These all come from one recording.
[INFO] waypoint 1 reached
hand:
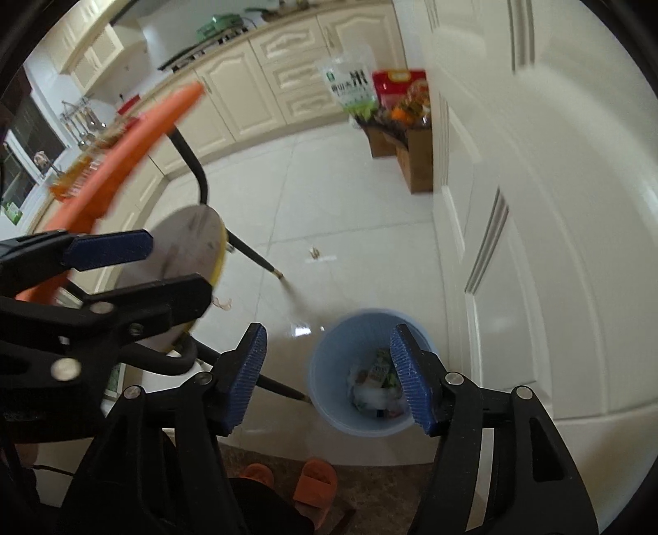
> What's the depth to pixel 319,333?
79.0 cm
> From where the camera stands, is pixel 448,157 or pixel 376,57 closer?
pixel 448,157
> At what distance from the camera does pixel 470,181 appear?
36.7 cm
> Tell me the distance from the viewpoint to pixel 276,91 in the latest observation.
130.4 cm
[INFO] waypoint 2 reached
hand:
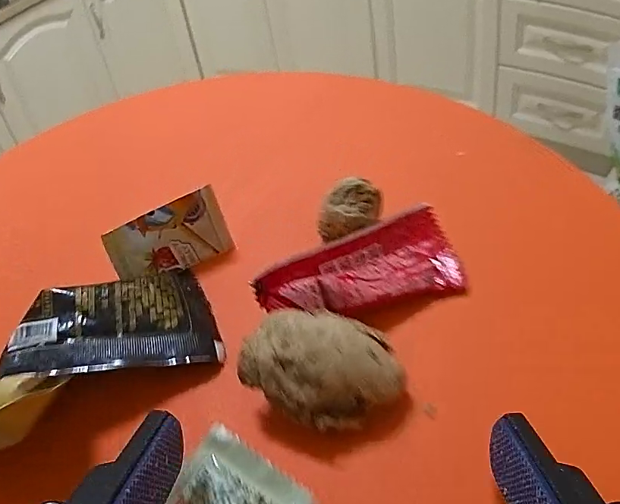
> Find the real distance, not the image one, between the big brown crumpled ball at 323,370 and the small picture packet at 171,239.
9.6 cm
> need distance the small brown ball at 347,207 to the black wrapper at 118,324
9.5 cm
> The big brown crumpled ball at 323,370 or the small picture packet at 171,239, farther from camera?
the small picture packet
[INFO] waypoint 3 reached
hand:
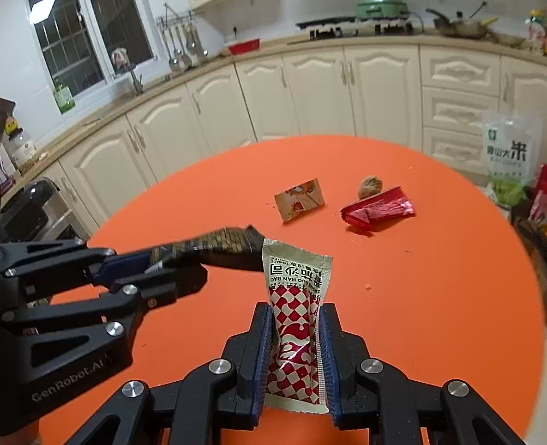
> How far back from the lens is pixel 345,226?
26.6 cm
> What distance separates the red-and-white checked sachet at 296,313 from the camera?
11.6 cm
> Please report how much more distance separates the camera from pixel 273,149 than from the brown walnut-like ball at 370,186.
16.9 cm
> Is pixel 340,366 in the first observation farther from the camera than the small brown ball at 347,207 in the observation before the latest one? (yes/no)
yes
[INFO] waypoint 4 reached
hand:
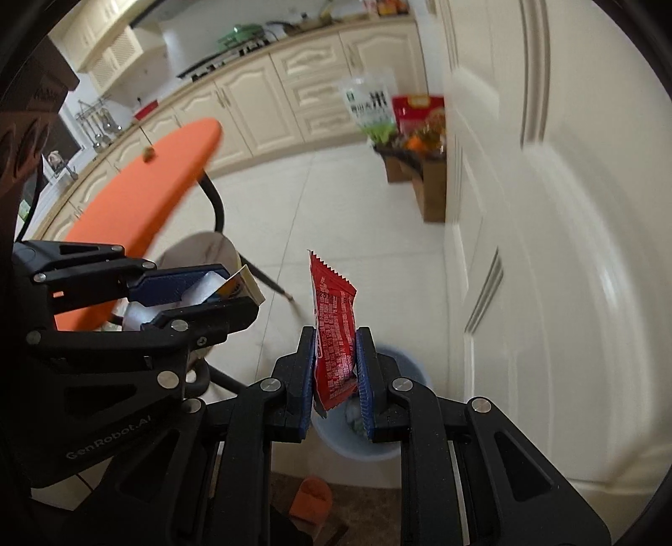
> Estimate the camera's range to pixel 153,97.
162.9 cm
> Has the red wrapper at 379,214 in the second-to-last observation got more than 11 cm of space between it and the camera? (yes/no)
yes
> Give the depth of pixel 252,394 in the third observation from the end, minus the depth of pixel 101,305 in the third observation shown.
4.7 cm
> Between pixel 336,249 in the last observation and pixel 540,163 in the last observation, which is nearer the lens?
pixel 540,163 in the last observation
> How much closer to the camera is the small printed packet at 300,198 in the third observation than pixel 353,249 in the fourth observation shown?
74.6 cm
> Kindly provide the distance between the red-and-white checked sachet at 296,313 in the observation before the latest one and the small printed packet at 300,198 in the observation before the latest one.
19.2 cm
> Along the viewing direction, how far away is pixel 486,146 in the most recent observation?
27.0 cm
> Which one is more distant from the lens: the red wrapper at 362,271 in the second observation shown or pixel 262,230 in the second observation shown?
pixel 262,230 in the second observation shown
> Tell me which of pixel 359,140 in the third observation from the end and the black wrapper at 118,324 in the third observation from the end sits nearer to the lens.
the black wrapper at 118,324 in the third observation from the end
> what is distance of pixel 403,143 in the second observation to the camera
23.7 cm
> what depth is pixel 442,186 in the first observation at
61.9 cm
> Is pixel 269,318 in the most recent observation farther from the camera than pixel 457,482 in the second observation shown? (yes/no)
yes
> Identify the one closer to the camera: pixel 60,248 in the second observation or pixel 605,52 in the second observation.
pixel 60,248 in the second observation
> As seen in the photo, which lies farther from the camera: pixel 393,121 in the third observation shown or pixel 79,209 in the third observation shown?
pixel 393,121 in the third observation shown
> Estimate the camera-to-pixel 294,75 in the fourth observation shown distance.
119.5 cm
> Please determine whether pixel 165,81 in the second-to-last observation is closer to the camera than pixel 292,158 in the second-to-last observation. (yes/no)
no
